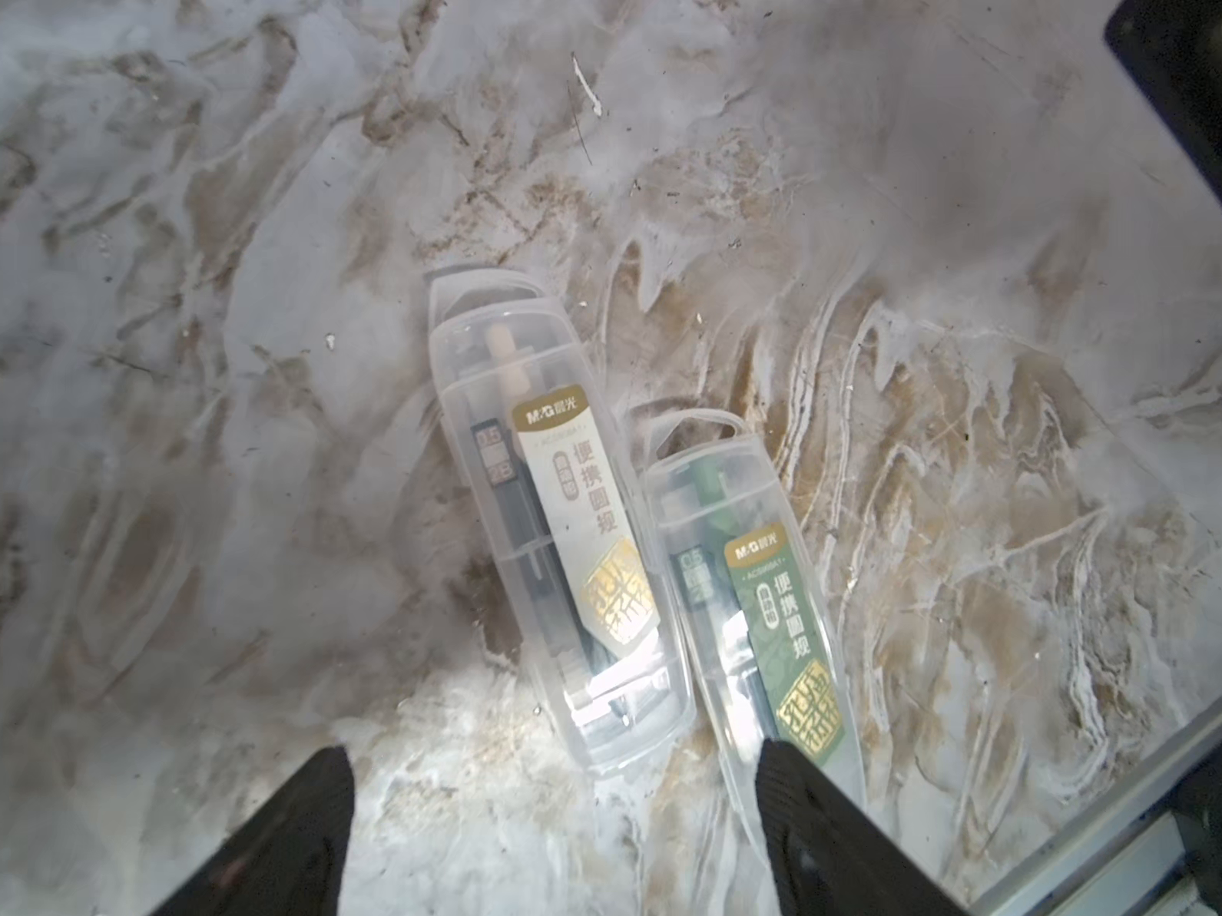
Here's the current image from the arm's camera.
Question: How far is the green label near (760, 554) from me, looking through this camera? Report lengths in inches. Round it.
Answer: 6 inches

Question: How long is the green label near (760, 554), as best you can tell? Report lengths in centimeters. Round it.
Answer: 7 centimeters

